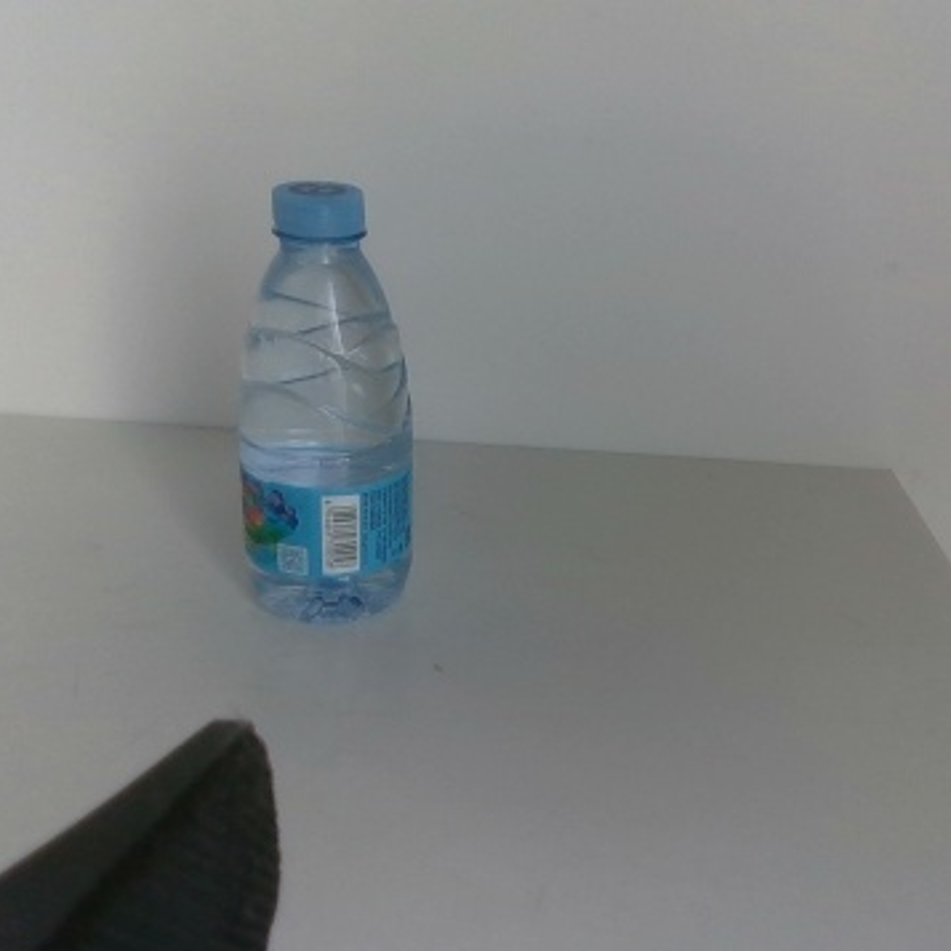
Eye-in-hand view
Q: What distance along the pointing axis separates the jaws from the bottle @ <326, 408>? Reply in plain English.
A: 34 centimeters more.
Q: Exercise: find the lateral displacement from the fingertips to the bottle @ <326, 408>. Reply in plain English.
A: 11 centimeters to the left, roughly.
